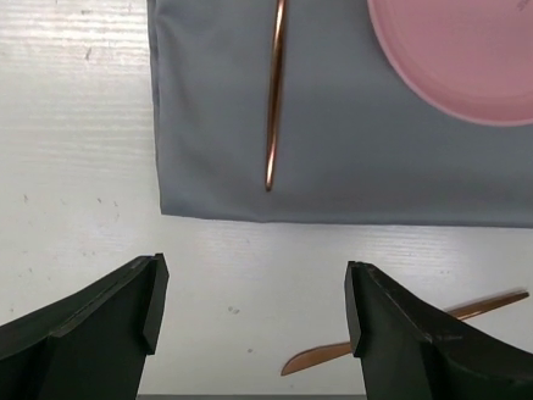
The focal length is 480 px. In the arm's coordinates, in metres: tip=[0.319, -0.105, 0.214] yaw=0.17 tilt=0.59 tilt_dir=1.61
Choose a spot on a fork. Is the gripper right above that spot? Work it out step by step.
Fork: at (277, 66)
Spot straight below the gripper: (240, 159)
Gap right in the image ≈ 0.025 m
Gap up in the image ≈ 0.062 m
Image right, in the arm's axes = (cos(yaw), sin(yaw)) = (cos(0.17), sin(0.17)) = (0.986, 0.169)
Image up, in the arm's axes = (-sin(yaw), cos(yaw)) = (-0.169, 0.986)
Move = gap right · image right + gap up · image up = 0.025 · (0.986, 0.169) + 0.062 · (-0.169, 0.986) = (0.014, 0.065) m
Target = tip + move = (0.319, -0.105) + (0.014, 0.065) = (0.333, -0.040) m
Length of the move = √(0.014² + 0.065²) = 0.066 m
Lined up (within 0.02 m)? 0.066 ≥ 0.02, so no
